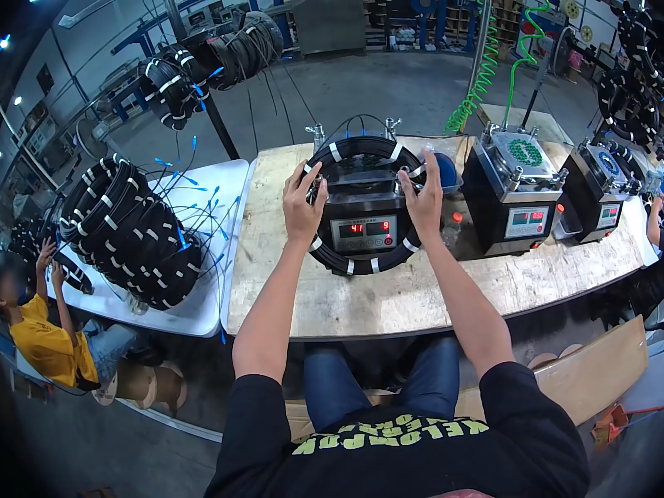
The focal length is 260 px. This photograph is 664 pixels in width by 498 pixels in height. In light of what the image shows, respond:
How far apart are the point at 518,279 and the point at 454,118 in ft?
2.17

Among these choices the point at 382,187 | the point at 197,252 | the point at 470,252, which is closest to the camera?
the point at 382,187

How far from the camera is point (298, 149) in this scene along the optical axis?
97.8cm

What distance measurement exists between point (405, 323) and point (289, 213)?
1.316 ft

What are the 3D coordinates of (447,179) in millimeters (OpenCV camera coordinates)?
(361, -217, 723)

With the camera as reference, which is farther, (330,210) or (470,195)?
(470,195)

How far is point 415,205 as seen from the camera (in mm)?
476

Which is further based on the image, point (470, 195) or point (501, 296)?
point (470, 195)

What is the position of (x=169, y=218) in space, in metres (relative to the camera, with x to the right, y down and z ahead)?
(-0.493, -0.083, 0.654)

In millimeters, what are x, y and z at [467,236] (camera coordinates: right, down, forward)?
(413, -34, 705)

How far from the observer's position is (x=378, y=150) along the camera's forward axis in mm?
470

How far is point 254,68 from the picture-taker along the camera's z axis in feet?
2.64

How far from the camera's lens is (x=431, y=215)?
1.534 feet

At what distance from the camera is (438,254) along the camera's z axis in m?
0.45

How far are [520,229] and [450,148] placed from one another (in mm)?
345

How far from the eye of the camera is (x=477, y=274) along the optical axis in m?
0.65

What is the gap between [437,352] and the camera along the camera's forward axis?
2.143 ft

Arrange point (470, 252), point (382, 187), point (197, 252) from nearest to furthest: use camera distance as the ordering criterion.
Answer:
point (382, 187)
point (470, 252)
point (197, 252)

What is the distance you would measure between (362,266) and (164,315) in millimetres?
709

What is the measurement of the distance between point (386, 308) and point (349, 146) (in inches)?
16.29

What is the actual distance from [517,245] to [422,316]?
37.6 cm

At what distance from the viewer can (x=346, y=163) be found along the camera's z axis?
1.719 ft
